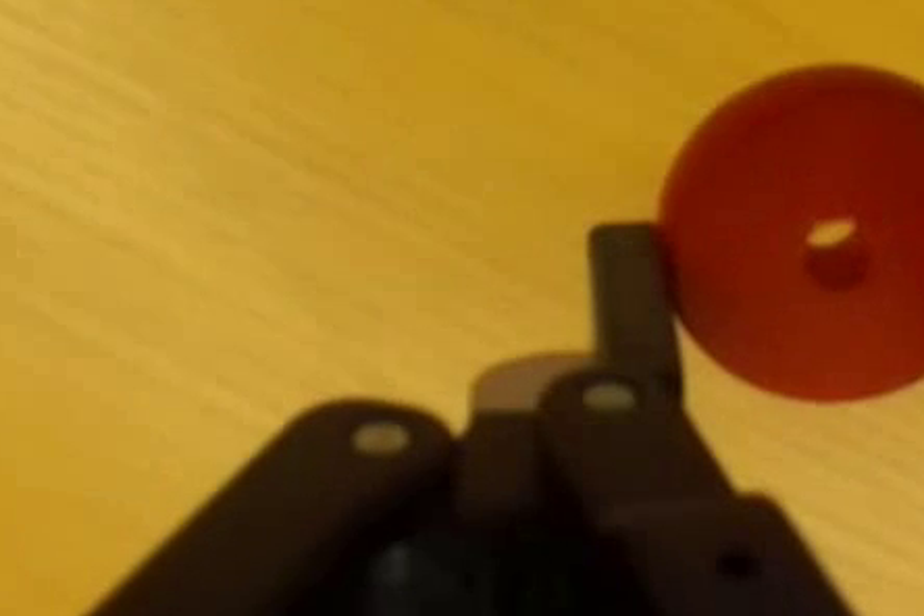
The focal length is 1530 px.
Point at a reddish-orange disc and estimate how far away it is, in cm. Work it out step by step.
Location: (831, 198)
Opposite edges: (806, 69), (871, 394)
Apparent size = sqrt((871 - 806)**2 + (394 - 69)**2) = 331 px
Real size ~ 3.4 cm
Depth = focal length * real size / apparent size = 1530 * 3.4 / 331 = 15.7 cm
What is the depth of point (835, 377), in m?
0.157
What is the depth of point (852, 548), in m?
0.301
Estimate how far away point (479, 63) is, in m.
0.268
